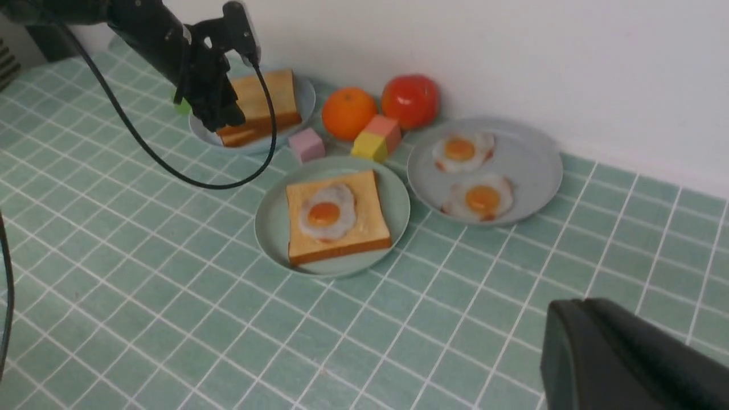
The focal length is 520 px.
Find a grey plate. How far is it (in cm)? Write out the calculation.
Pixel: (527, 160)
Edge pixels: (407, 171), (562, 171)
Apparent size = 562 − 407 = 155 px
True size ≈ 18.6 cm
Depth = focal length × true size / apparent size = 520 × 18.6 / 155 = 62.4 cm
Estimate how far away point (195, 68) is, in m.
0.610
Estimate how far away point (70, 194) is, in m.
0.720
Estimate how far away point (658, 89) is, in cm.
54.4
